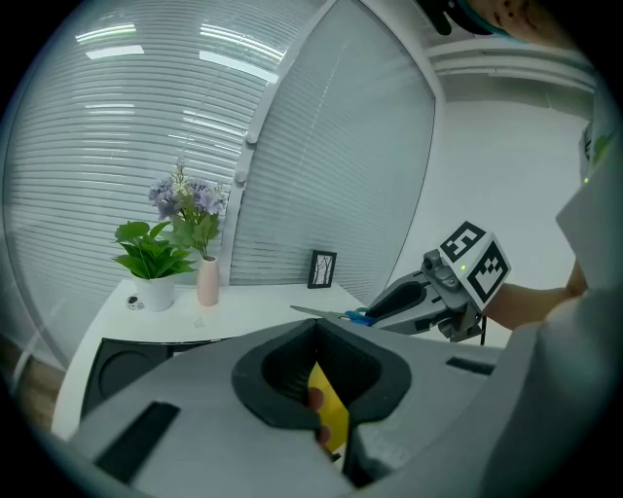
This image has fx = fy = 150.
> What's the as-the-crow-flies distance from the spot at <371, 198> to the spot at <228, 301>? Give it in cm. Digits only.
71.9
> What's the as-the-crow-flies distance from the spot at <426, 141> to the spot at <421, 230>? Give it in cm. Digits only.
68.6
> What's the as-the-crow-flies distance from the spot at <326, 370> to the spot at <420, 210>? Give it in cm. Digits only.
120.0
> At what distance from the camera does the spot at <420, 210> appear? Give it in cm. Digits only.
92.6
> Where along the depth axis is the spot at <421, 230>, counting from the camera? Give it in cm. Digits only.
91.9
